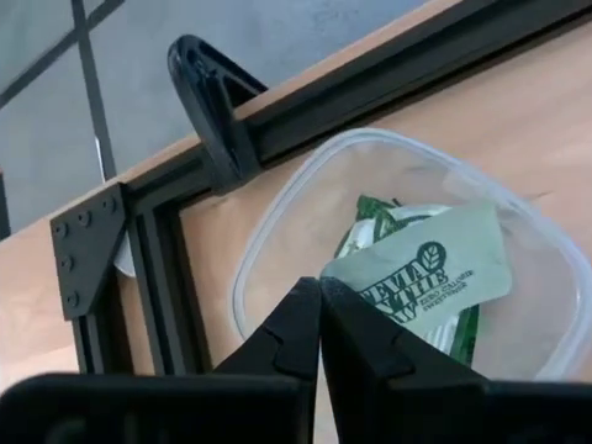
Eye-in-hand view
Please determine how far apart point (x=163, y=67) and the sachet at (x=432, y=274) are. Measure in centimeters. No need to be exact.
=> 137 centimeters or so.
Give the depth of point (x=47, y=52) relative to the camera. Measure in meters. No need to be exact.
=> It's roughly 1.58 meters from the lens.
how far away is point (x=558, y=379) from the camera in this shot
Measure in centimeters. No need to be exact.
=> The camera is 14 centimeters from point (x=558, y=379).
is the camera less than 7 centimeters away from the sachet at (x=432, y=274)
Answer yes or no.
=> no
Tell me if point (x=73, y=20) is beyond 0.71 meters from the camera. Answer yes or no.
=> yes
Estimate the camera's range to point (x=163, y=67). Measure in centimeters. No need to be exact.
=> Around 129 centimeters.
